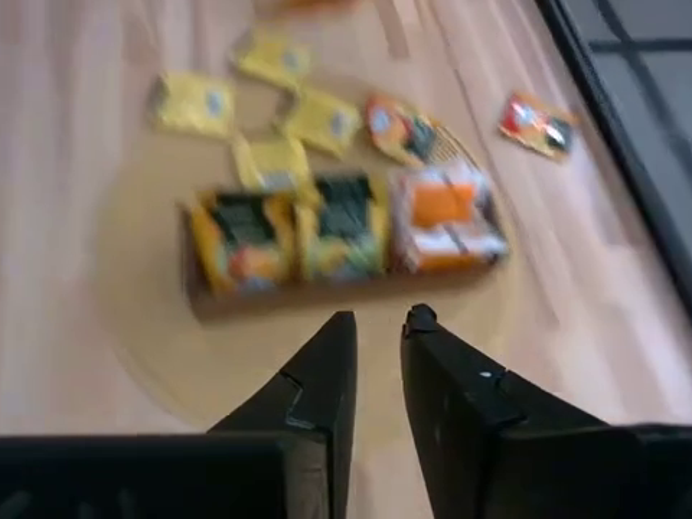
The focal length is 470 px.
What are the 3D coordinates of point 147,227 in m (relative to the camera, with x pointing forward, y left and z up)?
(0.404, 0.171, 0.028)

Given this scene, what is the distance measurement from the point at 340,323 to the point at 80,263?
36.1 centimetres

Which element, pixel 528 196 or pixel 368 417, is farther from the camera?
pixel 528 196

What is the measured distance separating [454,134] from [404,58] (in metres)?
0.112

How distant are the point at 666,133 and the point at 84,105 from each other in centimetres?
193.3

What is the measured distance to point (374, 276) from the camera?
0.384 metres

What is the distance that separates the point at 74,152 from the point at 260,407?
0.447 metres

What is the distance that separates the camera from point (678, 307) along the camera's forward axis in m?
0.434

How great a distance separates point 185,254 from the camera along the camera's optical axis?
34.2cm

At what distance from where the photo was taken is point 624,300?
0.431m

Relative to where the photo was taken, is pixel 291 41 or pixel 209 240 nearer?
pixel 209 240

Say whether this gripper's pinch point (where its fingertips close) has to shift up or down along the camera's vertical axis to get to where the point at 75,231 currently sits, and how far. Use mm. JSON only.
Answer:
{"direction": "up", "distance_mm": 41}

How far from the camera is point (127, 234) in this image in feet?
1.307

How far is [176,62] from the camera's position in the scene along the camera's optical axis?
1.572ft

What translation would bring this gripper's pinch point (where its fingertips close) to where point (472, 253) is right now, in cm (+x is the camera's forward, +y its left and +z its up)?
(23.3, -8.2, 2.2)

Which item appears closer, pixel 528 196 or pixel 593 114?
pixel 528 196

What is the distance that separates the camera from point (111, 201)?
0.409m

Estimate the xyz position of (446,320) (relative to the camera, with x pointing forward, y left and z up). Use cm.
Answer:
(39.9, -8.4, -5.2)

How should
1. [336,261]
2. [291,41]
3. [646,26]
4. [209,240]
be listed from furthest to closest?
[646,26] > [291,41] > [336,261] > [209,240]

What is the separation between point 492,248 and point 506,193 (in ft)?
0.463

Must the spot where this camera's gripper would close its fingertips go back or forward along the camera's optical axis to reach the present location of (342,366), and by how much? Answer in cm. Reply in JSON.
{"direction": "back", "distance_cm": 3.3}

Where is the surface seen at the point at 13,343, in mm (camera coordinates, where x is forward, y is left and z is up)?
(353, 253, -64)

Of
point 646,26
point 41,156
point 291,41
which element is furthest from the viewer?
point 646,26

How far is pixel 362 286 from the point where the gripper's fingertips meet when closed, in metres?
0.284

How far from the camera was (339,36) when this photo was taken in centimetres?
52.1

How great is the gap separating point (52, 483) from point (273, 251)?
324 millimetres

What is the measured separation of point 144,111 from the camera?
1.479 ft
